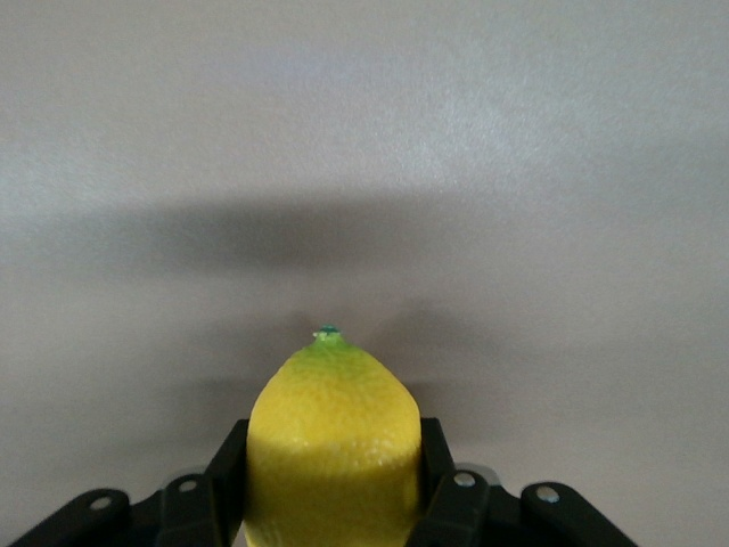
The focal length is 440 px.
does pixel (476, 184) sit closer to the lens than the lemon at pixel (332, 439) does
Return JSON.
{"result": false}
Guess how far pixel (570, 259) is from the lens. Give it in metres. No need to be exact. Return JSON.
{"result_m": 0.18}
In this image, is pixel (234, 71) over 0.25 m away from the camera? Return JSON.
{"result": false}
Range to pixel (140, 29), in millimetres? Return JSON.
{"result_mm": 164}
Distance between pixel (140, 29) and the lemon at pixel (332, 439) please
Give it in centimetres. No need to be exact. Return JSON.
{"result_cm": 16}
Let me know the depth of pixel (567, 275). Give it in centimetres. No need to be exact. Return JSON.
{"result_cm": 18}
